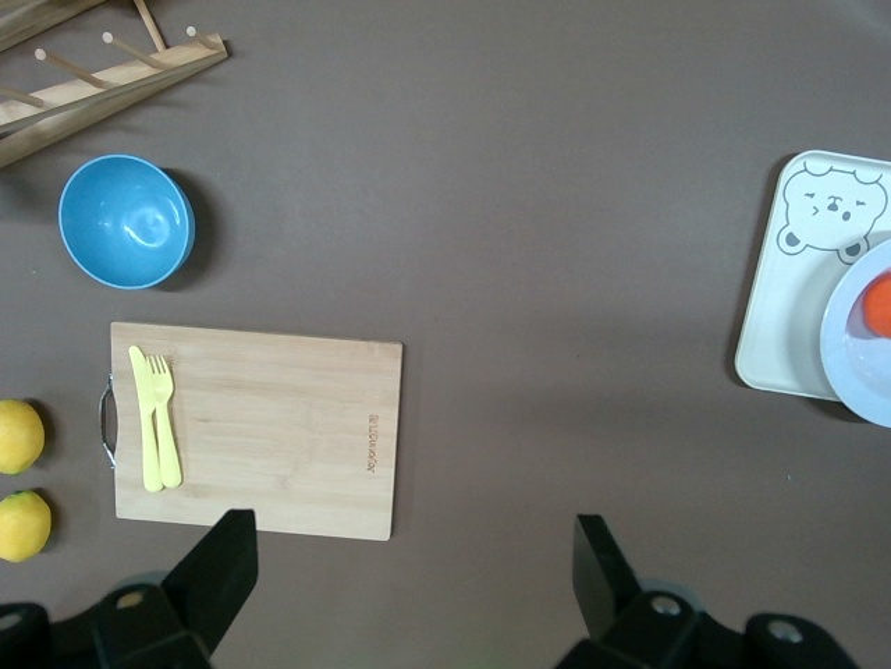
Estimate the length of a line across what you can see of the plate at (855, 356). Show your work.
True size ~ 17.1 cm
Opposite edges: (855, 262), (855, 413)
Size in pixels = 413 - 262 = 151 px
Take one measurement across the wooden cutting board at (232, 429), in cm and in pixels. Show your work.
True size ~ 32.2 cm
Opposite edges: (117, 421), (395, 442)
Size in pixels = sqrt((395 - 117)**2 + (442 - 421)**2) = 279 px
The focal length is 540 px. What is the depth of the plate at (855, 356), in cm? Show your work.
Distance = focal length * true size / size in pixels = 540 * 17.1 / 151 = 61.2 cm
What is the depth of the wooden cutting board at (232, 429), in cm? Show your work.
Distance = focal length * true size / size in pixels = 540 * 32.2 / 279 = 62.3 cm
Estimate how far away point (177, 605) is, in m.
0.111
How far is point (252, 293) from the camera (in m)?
0.607
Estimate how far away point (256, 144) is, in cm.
58.2
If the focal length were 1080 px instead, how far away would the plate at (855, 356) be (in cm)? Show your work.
Distance = focal length * true size / size in pixels = 1080 * 17.1 / 151 = 122.3 cm
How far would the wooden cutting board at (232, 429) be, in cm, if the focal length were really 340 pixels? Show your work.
Distance = focal length * true size / size in pixels = 340 * 32.2 / 279 = 39.2 cm
